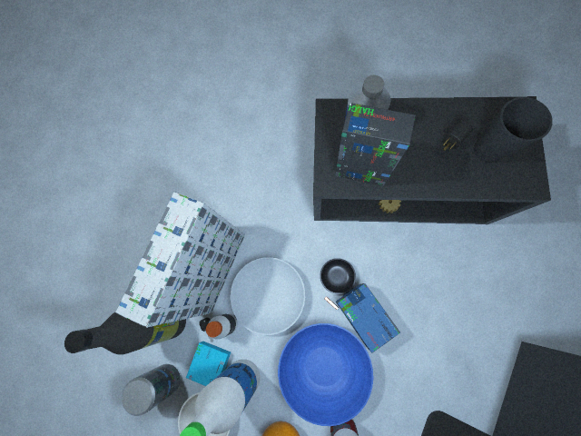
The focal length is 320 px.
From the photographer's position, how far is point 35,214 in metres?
0.83

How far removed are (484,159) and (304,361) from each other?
0.53 m

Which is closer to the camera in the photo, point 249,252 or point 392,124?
point 392,124

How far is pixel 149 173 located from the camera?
82.8cm

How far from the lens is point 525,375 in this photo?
55.7 centimetres

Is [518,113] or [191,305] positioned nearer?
[518,113]

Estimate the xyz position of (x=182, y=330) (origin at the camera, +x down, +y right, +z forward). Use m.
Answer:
(0.255, -0.247, 0.723)

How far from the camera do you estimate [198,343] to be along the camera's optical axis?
0.72 metres

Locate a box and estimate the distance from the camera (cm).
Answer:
(207,363), 68.6 cm

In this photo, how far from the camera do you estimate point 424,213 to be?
732 mm

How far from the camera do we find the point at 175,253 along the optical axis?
0.47 metres

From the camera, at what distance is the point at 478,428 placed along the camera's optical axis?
642 millimetres

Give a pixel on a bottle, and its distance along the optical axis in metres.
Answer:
(224, 400), 0.497 metres

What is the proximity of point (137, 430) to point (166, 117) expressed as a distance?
2.472ft

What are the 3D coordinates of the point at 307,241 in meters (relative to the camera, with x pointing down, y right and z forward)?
(0.055, 0.040, 0.755)

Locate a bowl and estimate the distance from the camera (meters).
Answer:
(267, 296), 0.730 meters

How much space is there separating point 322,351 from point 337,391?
0.08 metres

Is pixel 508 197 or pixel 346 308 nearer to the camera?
pixel 508 197

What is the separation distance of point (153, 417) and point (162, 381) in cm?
13.6

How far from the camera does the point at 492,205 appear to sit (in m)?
0.69
